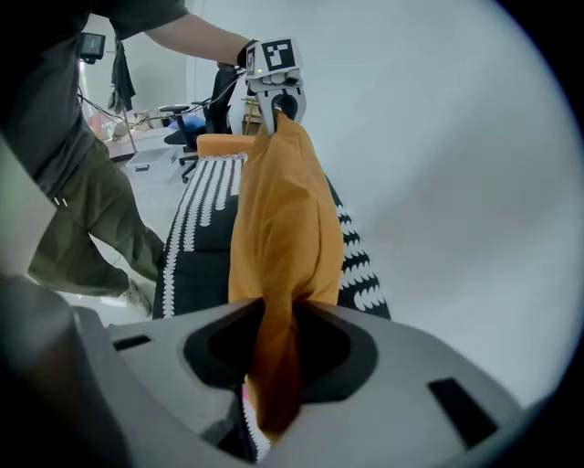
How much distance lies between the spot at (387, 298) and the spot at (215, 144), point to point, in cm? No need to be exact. 120 cm
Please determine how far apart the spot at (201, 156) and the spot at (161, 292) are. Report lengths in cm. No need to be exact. 96 cm
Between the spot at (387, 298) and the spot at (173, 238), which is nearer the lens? the spot at (387, 298)
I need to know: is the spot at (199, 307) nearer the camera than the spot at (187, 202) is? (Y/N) Y
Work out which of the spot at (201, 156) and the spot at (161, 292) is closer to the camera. the spot at (161, 292)
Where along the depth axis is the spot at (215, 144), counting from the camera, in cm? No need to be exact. 82 cm
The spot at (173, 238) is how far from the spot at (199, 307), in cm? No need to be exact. 33 cm
